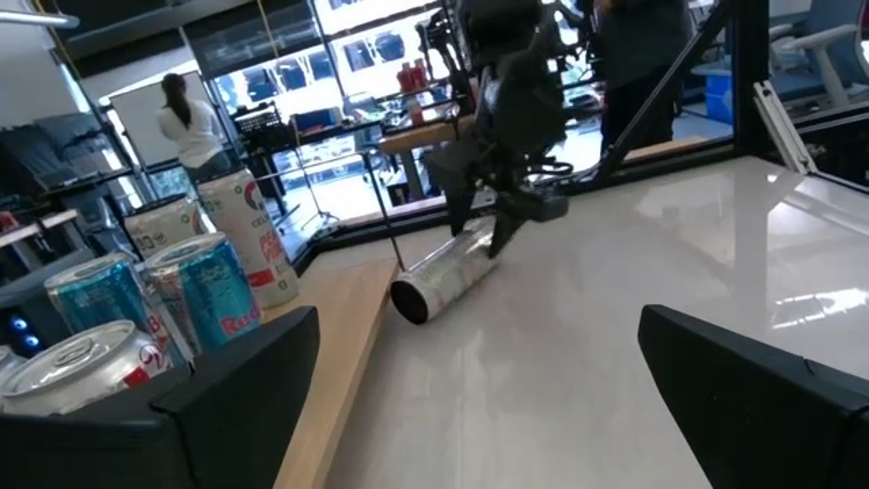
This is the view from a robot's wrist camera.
[request] To protect a centred gripper from the blue can at (209, 284), on which side should a bumper pad go, left or right?
[reply] left
[request] With col = 1 - int(2 * x / width), which index would the white can at (164, 222) get, column 1 or column 0?
[reply] column 1
[request] Would at least one of these be false in the camera view: 'the blue can at (209, 284) is right of the gripper', 'the gripper is left of the blue can at (209, 284)'?
[reply] yes
